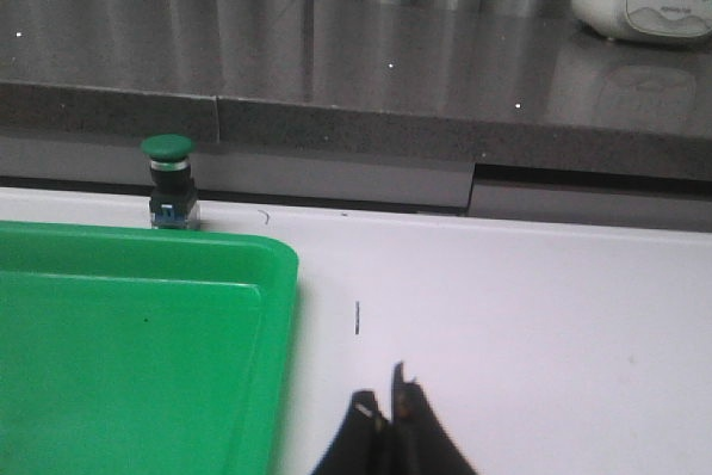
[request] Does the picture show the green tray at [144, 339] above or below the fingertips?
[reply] Above
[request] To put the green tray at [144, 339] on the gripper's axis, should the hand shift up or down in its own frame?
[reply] Down
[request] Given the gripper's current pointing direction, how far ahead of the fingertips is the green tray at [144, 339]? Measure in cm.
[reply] ~22.3 centimetres
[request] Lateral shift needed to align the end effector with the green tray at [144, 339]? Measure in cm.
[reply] Left by 14.7 centimetres
